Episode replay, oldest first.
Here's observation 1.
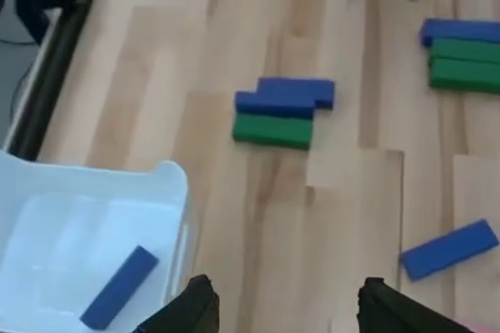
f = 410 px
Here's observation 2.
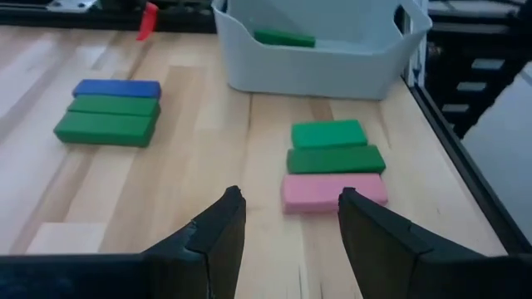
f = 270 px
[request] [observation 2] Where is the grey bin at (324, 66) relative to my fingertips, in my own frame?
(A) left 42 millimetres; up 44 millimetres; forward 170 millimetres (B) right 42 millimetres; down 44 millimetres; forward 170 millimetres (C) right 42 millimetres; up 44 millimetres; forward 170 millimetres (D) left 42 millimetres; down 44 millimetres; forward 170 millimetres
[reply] (C)
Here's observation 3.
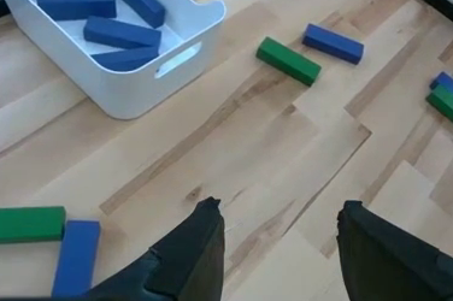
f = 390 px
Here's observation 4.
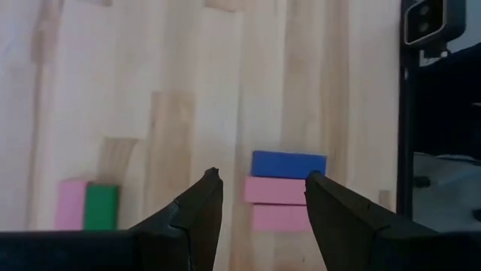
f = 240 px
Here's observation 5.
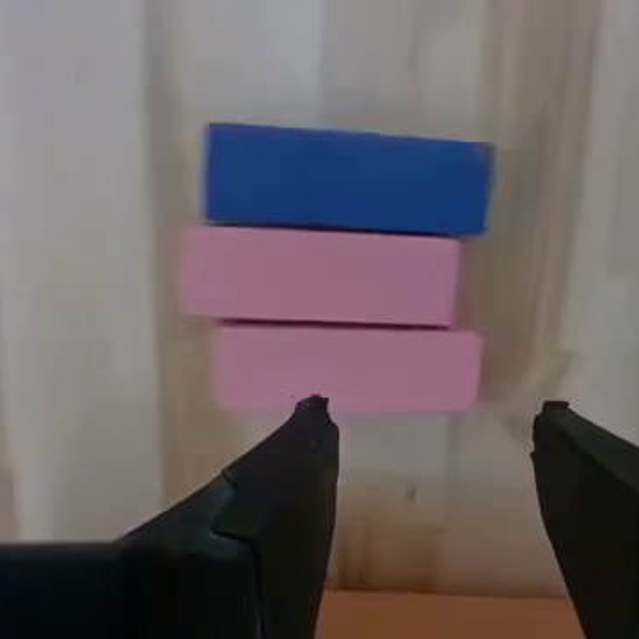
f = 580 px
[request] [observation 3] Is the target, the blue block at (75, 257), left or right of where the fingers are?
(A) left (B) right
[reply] (A)
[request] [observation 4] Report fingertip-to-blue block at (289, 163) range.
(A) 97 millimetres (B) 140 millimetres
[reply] (B)
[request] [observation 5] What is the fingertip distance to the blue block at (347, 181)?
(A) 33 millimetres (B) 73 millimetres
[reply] (B)
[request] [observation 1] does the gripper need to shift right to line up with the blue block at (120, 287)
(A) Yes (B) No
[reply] (B)
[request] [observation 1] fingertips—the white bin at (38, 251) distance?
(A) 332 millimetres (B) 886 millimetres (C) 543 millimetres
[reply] (A)
